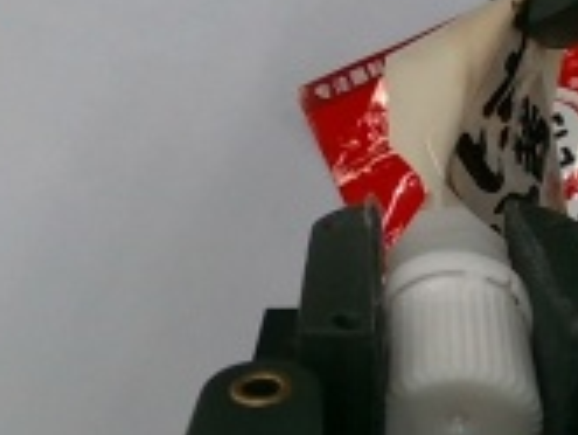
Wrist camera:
1. What is the depth value of the spot at (x=152, y=5)?
[A] 784 mm
[B] 425 mm
[B]
2. Compare the spot at (x=166, y=233) with the spot at (x=369, y=366): which one is closer to the camera?
[A] the spot at (x=369, y=366)
[B] the spot at (x=166, y=233)
[A]
3. farther from camera: the spot at (x=117, y=342) than the spot at (x=565, y=342)?
[A] No
[B] Yes
[B]
4. What's the depth of the spot at (x=194, y=254) in this frame?
[A] 200 mm
[B] 345 mm
[C] 1023 mm
[D] 594 mm
[B]
5. Checking: how far is the spot at (x=264, y=433) from my camera right now?
[A] 67 mm
[B] 137 mm
[A]
6. What is the direct line distance between the spot at (x=369, y=366) and the spot at (x=117, y=342)?
[A] 272 mm
[B] 50 mm
[C] 88 mm
[D] 155 mm
[A]
7. Compute the norm of the vector from the spot at (x=565, y=342) to the spot at (x=194, y=254).
[A] 418 mm
[B] 185 mm
[C] 628 mm
[D] 278 mm
[D]
